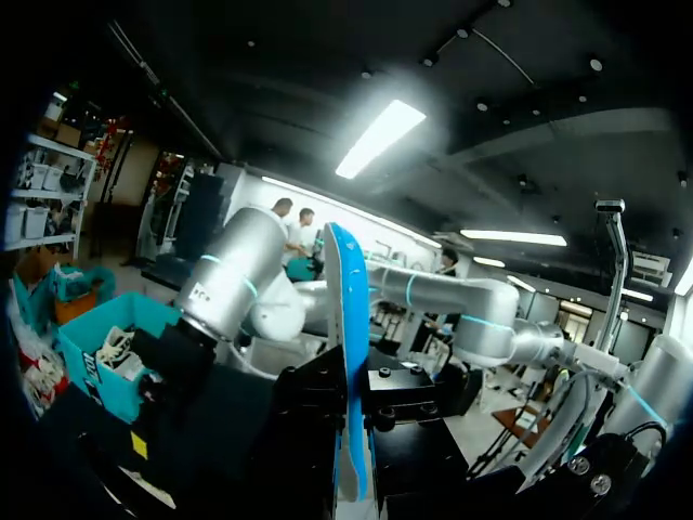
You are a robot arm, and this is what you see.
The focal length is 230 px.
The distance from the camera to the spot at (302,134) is 130.0 inches.
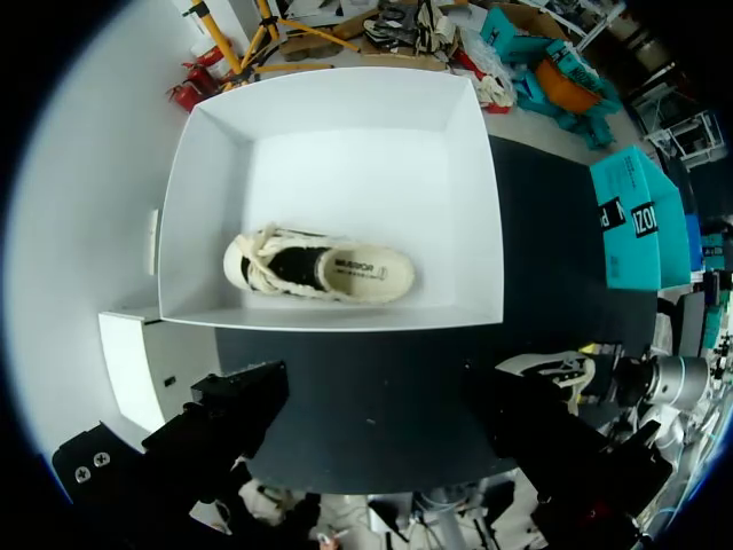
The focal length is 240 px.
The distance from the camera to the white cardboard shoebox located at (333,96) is 10.1 inches.
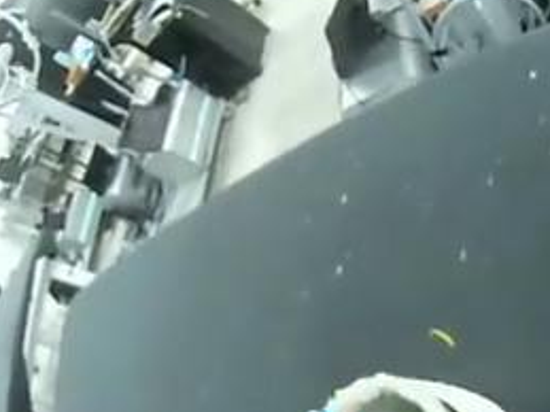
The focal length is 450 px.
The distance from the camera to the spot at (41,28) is 76.6 inches.
